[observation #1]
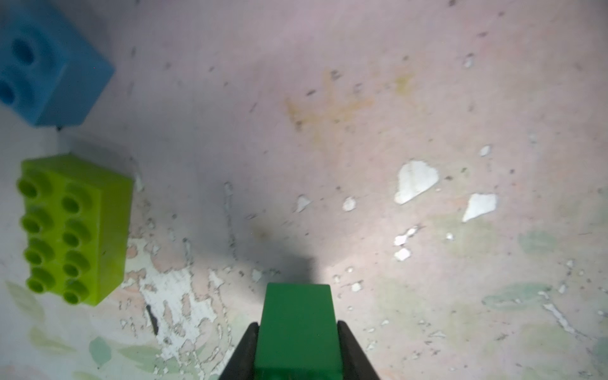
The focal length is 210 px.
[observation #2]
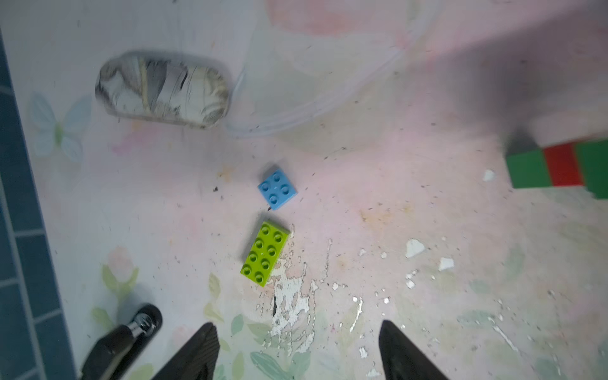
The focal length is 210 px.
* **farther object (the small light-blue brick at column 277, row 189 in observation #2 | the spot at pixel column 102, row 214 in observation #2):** the spot at pixel column 102, row 214 in observation #2
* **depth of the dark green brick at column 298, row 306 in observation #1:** 9.1cm
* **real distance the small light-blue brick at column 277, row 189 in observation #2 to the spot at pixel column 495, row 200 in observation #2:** 23.2cm
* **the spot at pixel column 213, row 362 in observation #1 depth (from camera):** 14.7cm
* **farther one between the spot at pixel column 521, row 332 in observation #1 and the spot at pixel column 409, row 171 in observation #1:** the spot at pixel column 521, row 332 in observation #1
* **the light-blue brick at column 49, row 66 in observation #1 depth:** 7.2cm
